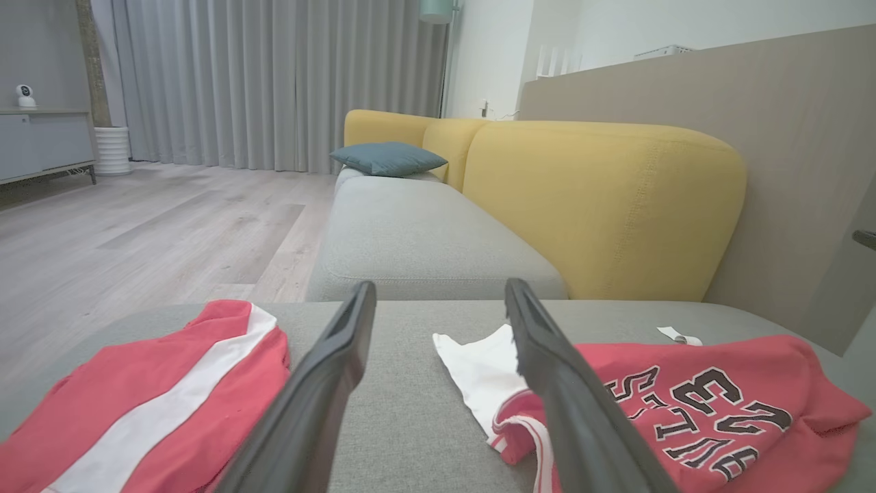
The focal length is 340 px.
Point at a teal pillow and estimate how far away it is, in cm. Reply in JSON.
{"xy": [387, 157], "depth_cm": 170.3}
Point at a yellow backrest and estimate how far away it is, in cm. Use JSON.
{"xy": [602, 205], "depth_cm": 71.3}
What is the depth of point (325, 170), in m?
3.579
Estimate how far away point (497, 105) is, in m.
2.084
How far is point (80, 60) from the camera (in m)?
2.253
